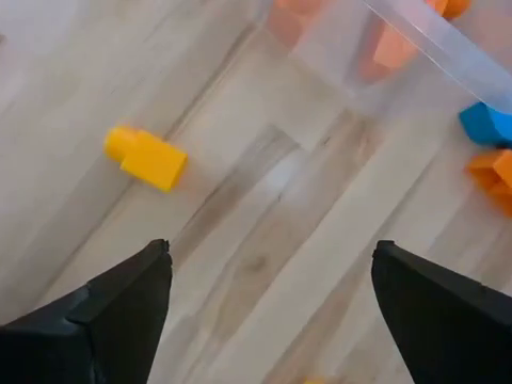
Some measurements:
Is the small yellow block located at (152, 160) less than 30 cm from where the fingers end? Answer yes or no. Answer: Yes.
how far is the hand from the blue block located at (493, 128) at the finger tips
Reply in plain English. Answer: The blue block located at (493, 128) sits 25.7 cm from the gripper's fingertips.
